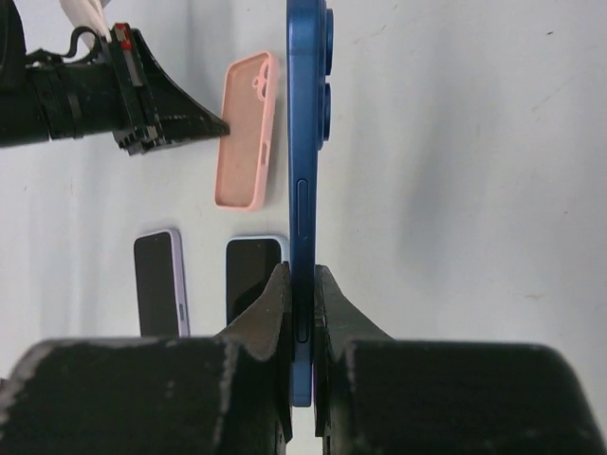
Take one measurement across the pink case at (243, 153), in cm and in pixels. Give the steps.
Physical size ≈ 15.7 cm
Endpoints: (237, 210), (254, 55)
Size in pixels = √((254 − 237)² + (210 − 55)²) = 156 px
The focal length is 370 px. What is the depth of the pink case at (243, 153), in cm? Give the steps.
Distance from the camera = focal length × physical size / size in pixels = 370 × 15.7 / 156 = 37.2 cm
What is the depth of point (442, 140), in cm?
29.5
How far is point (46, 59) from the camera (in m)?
0.281
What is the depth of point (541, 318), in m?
0.258
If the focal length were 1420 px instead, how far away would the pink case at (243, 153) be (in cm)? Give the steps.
Distance from the camera = focal length × physical size / size in pixels = 1420 × 15.7 / 156 = 142.9 cm
